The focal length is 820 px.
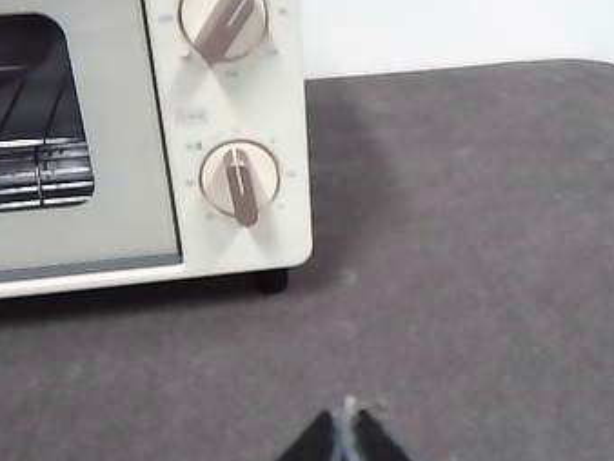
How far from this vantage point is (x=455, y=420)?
0.346 meters

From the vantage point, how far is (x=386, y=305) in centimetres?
42.8

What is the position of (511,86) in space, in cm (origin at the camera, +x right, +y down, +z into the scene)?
(18.4, -13.0, 73.8)

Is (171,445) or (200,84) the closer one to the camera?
(171,445)

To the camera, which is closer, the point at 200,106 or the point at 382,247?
the point at 200,106

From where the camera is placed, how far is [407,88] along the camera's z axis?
74.1 centimetres

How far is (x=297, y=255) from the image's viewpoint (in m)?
0.413

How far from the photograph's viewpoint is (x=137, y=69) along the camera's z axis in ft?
1.185

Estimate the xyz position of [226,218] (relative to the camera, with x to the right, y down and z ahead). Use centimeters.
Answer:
(-3.9, -0.6, 39.7)

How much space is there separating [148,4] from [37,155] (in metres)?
0.087

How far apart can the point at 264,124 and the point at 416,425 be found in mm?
151

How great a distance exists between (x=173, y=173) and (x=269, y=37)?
0.078m

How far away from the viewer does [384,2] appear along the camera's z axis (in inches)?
29.59

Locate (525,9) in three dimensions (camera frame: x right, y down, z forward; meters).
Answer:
(0.204, -0.206, 0.767)

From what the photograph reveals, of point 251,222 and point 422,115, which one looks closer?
point 251,222

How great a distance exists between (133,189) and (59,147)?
0.037 metres

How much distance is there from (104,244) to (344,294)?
127 mm

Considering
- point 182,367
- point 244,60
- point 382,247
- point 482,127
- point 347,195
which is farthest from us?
point 482,127

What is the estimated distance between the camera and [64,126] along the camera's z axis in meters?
0.373

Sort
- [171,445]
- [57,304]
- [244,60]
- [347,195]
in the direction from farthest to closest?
[347,195]
[57,304]
[244,60]
[171,445]

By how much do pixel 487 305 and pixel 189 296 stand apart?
159mm

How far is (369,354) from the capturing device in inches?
15.38

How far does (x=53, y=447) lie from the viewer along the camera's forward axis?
0.342 meters
